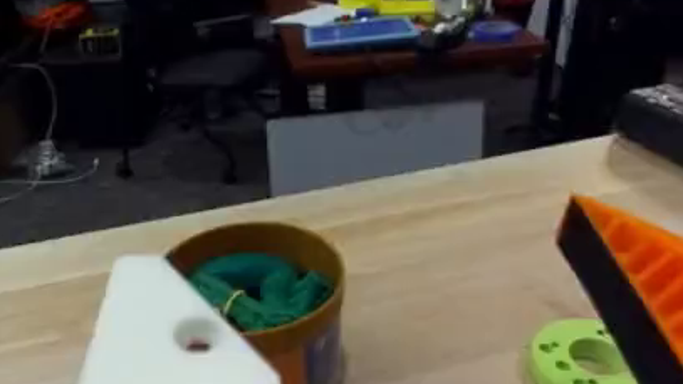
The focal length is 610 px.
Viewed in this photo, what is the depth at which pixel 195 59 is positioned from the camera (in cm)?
284.7

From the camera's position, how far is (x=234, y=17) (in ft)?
10.009

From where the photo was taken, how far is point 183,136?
10.427ft

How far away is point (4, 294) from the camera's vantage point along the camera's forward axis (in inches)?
22.26

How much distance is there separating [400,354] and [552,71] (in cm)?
265.6

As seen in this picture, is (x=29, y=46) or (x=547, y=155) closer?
(x=547, y=155)

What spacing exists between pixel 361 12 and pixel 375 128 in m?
0.391

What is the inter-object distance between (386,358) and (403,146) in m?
1.297

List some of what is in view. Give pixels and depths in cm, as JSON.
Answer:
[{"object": "bucket", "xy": [267, 299], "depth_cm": 43.8}, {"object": "holder", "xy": [319, 354], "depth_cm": 41.2}]

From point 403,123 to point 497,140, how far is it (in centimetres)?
141.4

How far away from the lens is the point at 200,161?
2902mm

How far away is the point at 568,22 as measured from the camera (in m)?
2.789

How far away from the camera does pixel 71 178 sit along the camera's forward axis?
277.2 cm

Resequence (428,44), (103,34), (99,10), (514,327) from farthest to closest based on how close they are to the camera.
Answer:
1. (99,10)
2. (103,34)
3. (428,44)
4. (514,327)

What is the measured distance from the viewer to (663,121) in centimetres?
79.1

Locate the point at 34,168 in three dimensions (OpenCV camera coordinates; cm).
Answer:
(-150.0, -11.5, 284.7)

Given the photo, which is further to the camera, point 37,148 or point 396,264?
point 37,148

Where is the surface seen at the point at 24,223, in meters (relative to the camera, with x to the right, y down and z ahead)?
(-1.317, 0.133, 2.417)
